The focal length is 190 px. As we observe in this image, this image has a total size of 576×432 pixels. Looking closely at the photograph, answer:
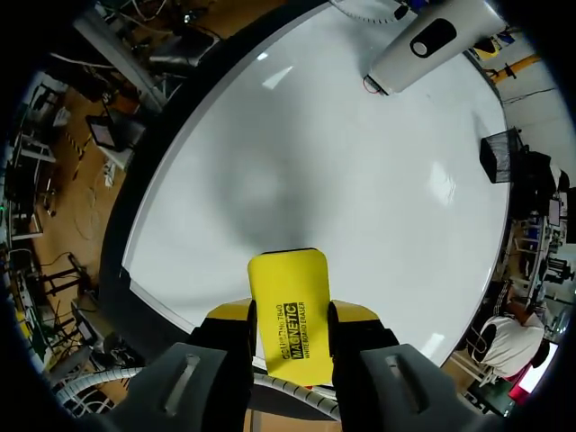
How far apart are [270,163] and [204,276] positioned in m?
0.132

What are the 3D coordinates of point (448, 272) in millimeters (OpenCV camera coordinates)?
(230, 77, 202)

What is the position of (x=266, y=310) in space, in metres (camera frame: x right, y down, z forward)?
(-0.015, 0.052, 0.100)

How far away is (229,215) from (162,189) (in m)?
0.085

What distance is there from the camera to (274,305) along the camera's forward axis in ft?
0.331

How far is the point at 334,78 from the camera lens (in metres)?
0.178

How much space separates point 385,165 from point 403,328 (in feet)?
0.714

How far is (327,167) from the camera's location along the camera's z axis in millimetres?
181

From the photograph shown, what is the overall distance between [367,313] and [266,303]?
56mm

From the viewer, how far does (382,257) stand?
0.621 ft

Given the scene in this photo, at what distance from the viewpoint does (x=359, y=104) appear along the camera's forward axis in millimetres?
182

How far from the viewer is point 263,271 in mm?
104

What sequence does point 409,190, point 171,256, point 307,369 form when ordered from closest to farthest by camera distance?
1. point 307,369
2. point 171,256
3. point 409,190

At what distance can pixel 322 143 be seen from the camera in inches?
7.07

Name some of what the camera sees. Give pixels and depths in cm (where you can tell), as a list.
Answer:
- eraser [288,316]: 10.0 cm
- probe [431,40]

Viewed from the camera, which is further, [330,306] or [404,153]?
[404,153]

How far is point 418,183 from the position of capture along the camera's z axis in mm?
192

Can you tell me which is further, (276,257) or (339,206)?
(339,206)
